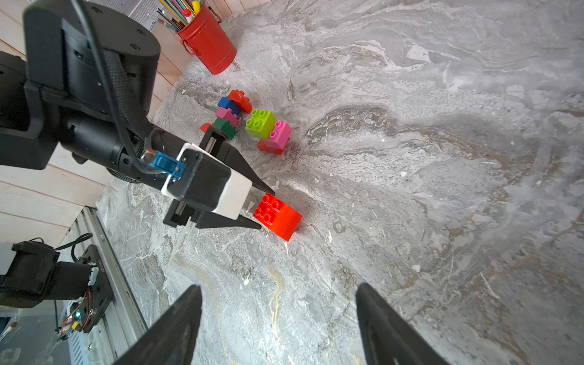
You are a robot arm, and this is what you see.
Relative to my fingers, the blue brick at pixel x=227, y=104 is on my left.
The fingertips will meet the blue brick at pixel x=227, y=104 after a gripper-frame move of 4.2 inches left, 1.3 inches up and 13.9 inches forward.
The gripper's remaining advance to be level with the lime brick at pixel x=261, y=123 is 8.4 inches.
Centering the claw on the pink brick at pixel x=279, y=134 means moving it 0.2 inches left and 0.6 inches up.
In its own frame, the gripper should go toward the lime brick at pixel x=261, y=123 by 1.1 inches left and 1.1 inches up.
